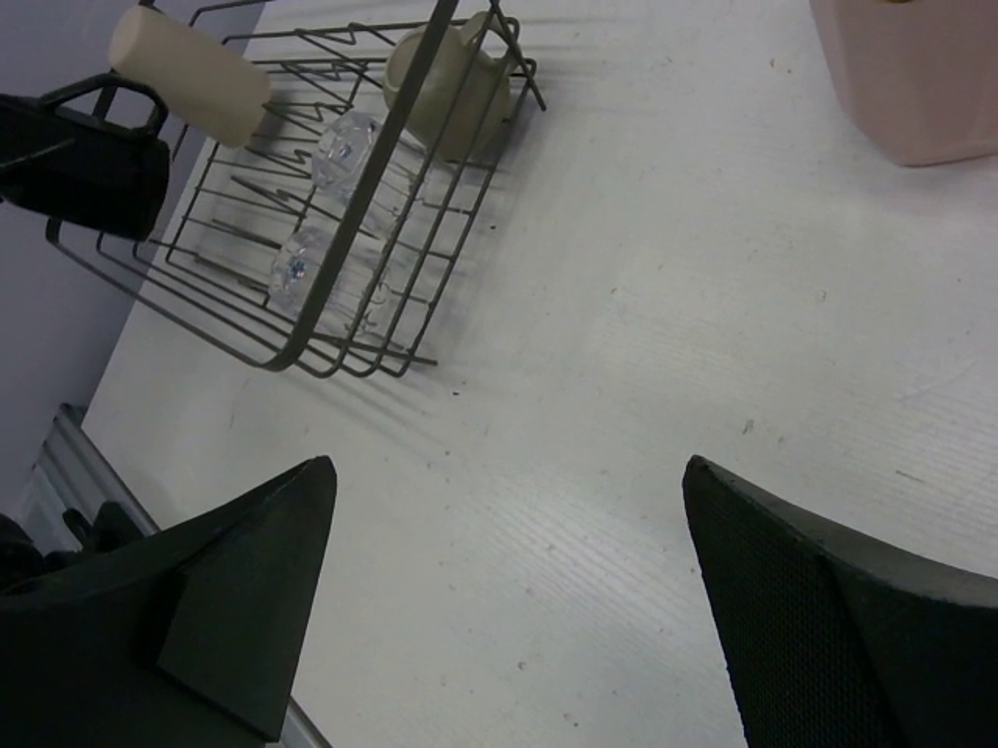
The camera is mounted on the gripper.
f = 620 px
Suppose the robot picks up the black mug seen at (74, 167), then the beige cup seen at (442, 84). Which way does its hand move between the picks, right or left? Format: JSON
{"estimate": "right"}
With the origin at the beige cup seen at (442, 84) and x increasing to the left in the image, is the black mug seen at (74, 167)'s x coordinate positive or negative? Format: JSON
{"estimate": "positive"}
